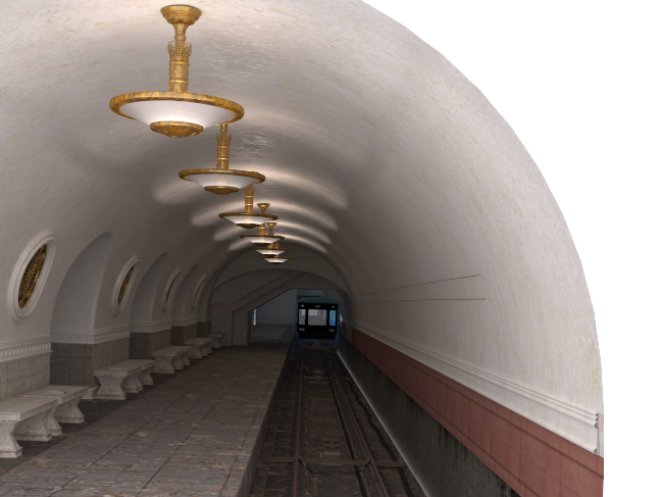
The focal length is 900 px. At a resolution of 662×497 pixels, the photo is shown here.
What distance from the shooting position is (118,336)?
1793 centimetres

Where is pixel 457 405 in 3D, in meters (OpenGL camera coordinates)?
(1.51, -1.88, -10.81)

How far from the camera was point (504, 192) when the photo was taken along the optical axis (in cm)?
669

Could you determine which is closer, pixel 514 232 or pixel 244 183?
pixel 514 232

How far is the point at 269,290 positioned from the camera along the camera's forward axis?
36.0m

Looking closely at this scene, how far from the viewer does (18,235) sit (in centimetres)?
1051

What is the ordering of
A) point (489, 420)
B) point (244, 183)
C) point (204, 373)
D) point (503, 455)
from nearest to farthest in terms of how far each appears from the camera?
point (503, 455)
point (489, 420)
point (244, 183)
point (204, 373)

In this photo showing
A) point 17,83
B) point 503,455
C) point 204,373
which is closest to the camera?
point 17,83

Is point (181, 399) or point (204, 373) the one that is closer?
point (181, 399)

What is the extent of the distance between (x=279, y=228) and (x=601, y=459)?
2138 cm

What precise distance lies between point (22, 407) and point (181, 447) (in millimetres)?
1972

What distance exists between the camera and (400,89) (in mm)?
6994

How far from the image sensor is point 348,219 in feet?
56.4

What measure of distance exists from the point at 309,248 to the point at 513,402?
2526 cm

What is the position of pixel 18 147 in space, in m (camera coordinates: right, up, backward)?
(-3.04, 0.99, -8.73)

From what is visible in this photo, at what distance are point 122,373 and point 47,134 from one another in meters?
7.65

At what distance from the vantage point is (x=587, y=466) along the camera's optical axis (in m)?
5.89

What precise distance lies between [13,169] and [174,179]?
5.36 meters

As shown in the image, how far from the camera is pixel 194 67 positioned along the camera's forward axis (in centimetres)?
849

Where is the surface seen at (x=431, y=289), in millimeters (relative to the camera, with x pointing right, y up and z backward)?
(1361, -554, -12296)

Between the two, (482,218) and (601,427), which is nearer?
(601,427)

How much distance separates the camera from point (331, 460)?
15.9 m

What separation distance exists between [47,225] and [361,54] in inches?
237
